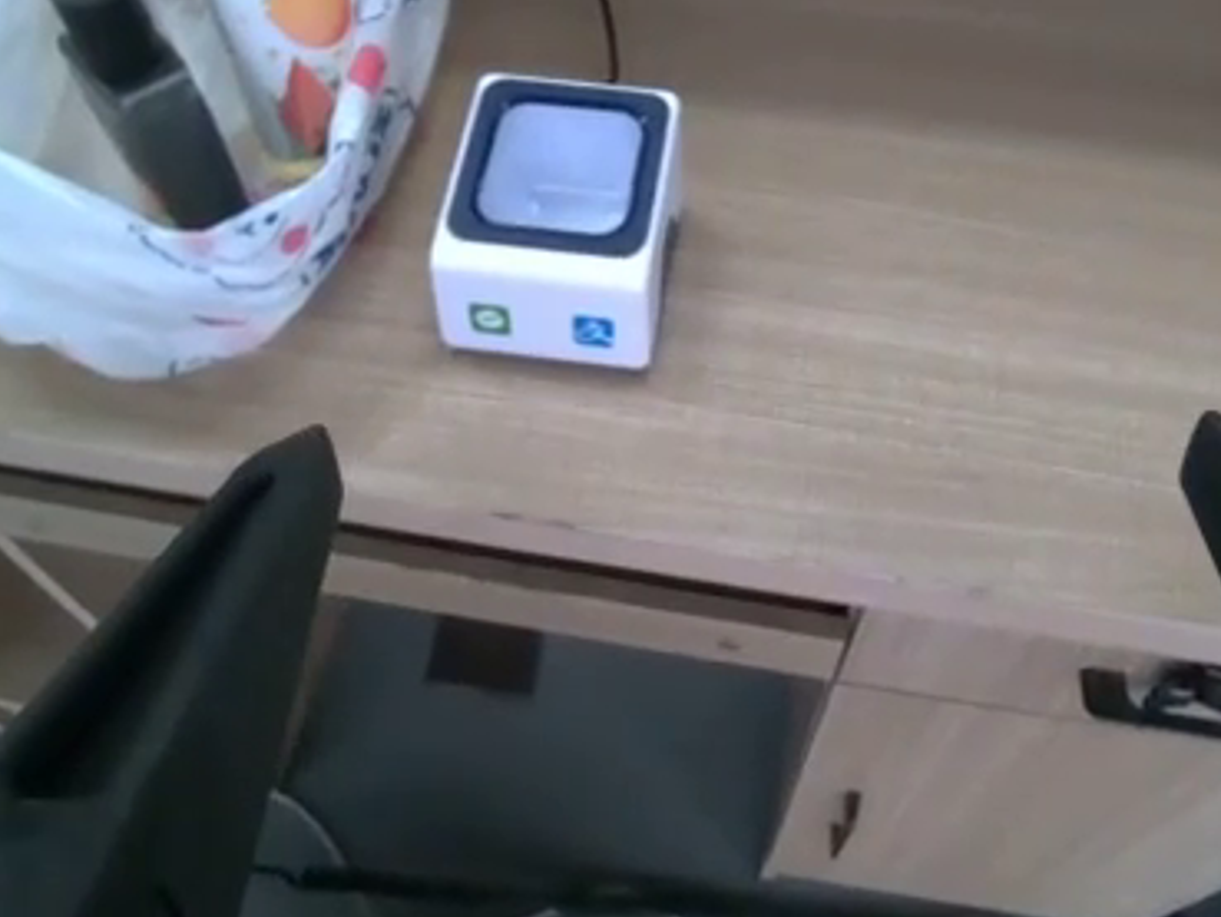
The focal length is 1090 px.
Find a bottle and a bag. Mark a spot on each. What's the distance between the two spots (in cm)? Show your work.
Bottle: at (150, 107), depth ~ 43.9 cm
Bag: at (150, 299), depth ~ 43.7 cm
Difference in the image plane ~ 7.9 cm
Depth difference = 43.9 - 43.7 = 0.2 cm
Straight-line distance = sqrt(difference in the image plane**2 + depth difference**2) = sqrt(7.9**2 + 0.2**2) = 7.9 cm
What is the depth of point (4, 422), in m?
0.465
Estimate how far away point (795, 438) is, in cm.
47.1
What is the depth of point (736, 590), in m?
0.526
